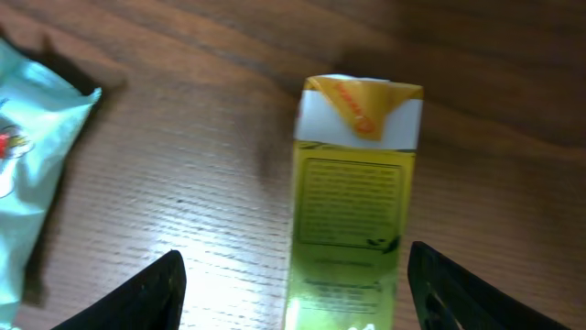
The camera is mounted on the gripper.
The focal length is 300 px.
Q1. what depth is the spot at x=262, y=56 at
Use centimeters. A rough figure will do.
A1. Roughly 14 cm.

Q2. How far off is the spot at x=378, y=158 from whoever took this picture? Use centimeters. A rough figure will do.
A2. Roughly 10 cm.

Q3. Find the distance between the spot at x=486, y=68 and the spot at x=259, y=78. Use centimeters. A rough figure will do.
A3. Roughly 11 cm.

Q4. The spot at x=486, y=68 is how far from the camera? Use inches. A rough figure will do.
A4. Roughly 6 in.

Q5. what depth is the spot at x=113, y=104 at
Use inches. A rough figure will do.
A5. Roughly 6 in.

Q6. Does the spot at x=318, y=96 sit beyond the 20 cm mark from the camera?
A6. Nope.

